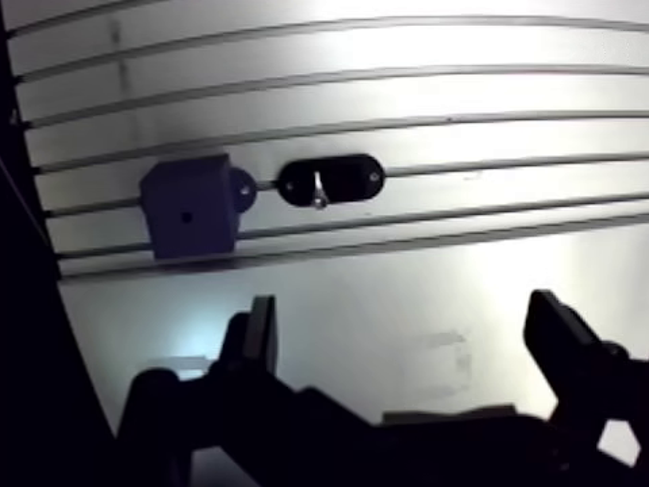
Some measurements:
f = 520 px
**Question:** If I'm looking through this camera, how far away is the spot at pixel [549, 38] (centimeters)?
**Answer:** Close to 46.6 cm.

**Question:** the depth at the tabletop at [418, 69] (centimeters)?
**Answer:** The depth is 48.1 cm.

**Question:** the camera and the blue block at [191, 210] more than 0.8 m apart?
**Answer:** no

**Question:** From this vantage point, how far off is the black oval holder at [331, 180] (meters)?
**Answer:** I'd estimate 0.498 m.

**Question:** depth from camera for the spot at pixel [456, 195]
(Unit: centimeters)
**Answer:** That's 52.6 cm.

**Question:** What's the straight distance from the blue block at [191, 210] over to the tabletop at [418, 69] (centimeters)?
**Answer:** That's roughly 25.4 cm.

